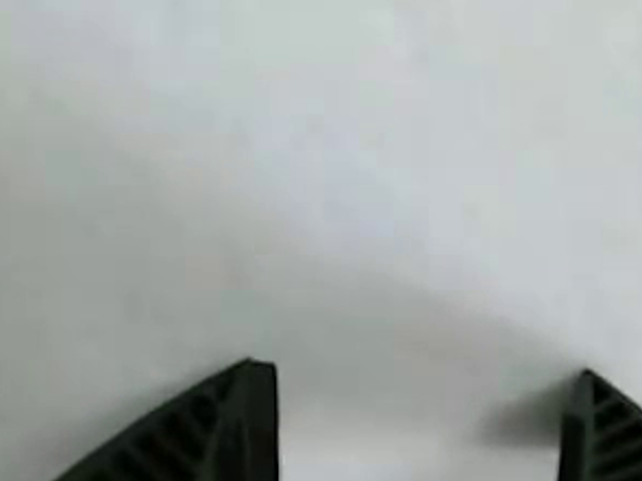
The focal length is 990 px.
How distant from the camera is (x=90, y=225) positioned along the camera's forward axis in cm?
13.4

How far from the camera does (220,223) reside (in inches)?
5.31

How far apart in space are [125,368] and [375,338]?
3.7 cm

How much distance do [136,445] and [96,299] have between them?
3.3cm

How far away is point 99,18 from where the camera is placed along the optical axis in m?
0.123

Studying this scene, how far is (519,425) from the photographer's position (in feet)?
0.488

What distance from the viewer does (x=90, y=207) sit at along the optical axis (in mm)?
133

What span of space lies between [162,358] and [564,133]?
64 mm

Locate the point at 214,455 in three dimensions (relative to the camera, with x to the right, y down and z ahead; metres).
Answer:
(-0.012, 0.025, 0.113)

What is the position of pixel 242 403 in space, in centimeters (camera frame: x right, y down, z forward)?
(-1.0, 2.0, 12.1)

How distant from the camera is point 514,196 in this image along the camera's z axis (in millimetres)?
134

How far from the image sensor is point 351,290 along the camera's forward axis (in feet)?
0.458

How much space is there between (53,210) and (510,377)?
0.069m

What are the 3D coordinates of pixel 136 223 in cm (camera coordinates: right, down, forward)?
(-2.5, -0.2, 13.4)

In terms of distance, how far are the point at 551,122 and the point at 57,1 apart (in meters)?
0.065

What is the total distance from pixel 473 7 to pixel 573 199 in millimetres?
30

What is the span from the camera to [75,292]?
139 mm

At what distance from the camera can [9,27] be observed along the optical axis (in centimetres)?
12.3
